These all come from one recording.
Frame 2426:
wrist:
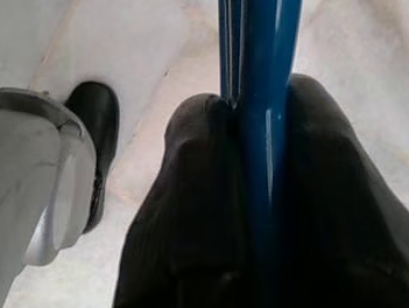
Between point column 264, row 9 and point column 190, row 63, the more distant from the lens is point column 190, row 63.
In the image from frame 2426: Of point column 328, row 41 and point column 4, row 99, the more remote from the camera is point column 328, row 41.
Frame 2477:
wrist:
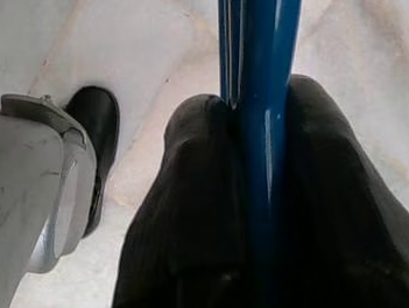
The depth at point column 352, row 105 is 647 millimeters.
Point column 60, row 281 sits 636 millimeters from the camera.
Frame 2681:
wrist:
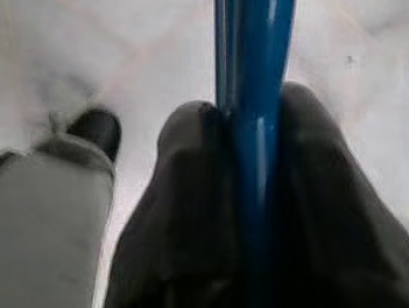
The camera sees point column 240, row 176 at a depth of 71 millimeters.
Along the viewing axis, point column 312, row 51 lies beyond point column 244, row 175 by 570 millimeters.
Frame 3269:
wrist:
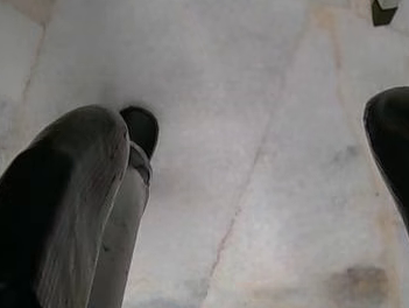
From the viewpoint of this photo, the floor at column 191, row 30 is 606 millimeters away.
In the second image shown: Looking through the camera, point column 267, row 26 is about 67 millimeters away.
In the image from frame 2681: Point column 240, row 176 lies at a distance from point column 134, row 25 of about 567 millimeters.
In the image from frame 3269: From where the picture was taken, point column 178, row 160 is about 645 millimeters away.
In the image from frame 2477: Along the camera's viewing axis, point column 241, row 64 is 71 millimeters out.
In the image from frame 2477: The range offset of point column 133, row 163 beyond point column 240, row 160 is 540 millimeters.
